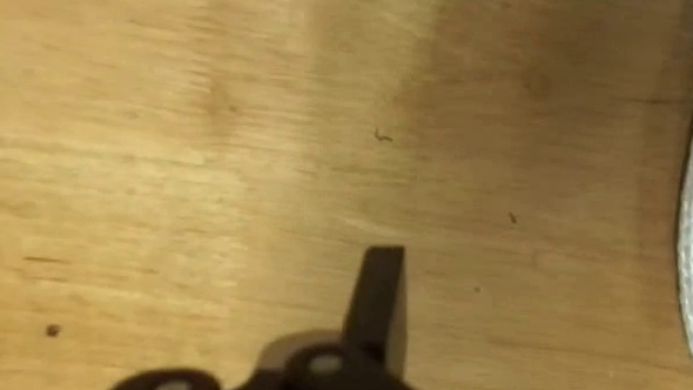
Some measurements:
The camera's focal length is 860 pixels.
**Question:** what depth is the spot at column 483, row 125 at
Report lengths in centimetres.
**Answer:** about 26.0 cm

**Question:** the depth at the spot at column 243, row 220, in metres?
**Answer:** about 0.277 m

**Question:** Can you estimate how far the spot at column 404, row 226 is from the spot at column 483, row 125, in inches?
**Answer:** about 1.6 in

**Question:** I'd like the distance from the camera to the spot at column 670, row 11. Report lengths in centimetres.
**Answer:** about 24.4 cm

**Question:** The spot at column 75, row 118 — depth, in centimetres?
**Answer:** about 27.1 cm

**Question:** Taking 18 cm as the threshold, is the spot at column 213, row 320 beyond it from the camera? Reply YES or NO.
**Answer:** YES

